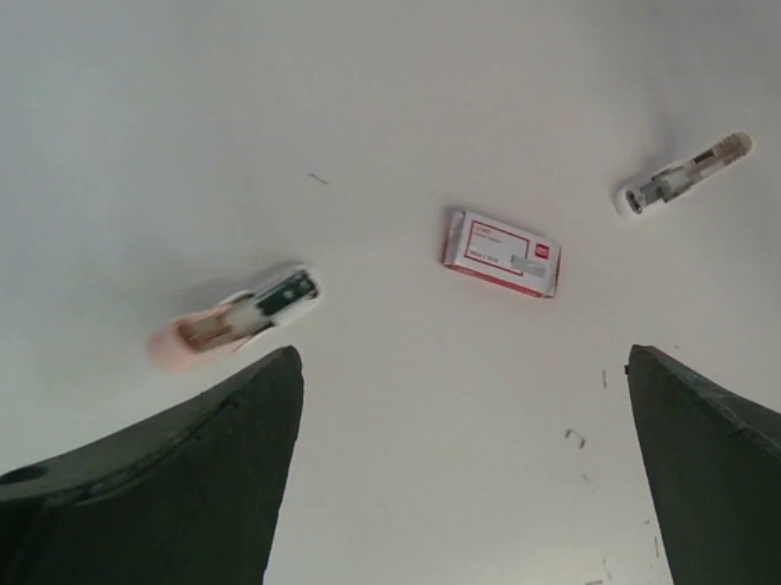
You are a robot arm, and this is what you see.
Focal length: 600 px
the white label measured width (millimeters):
42
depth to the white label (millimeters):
390
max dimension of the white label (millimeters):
77
